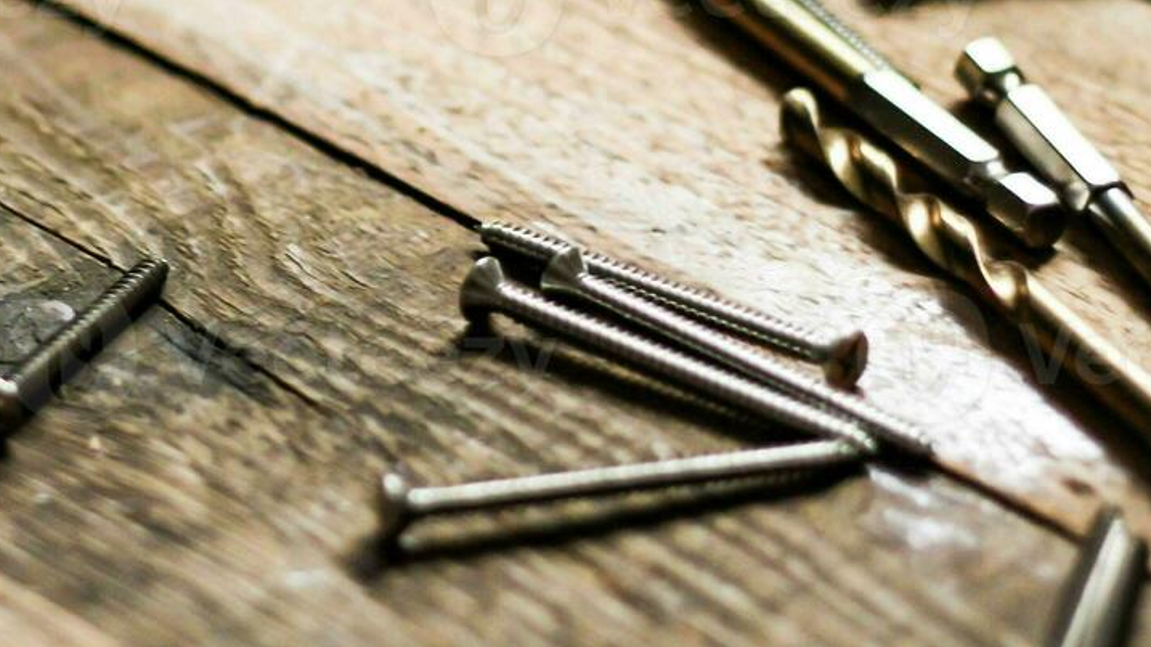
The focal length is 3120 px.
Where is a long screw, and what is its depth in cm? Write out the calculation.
Location: (604, 479)
Edge pixels: (378, 506), (869, 455)
Apparent span = √((869 - 378)² + (506 - 455)²) = 494 px
True span ≈ 4.7 cm
Distance from the camera = focal length × true span / apparent span = 3120 × 4.7 / 494 = 29.7 cm
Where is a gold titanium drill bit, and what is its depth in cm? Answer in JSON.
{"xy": [777, 16], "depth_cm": 34.6}
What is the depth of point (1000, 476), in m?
0.299
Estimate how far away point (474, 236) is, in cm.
32.4
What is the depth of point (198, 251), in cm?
32.3
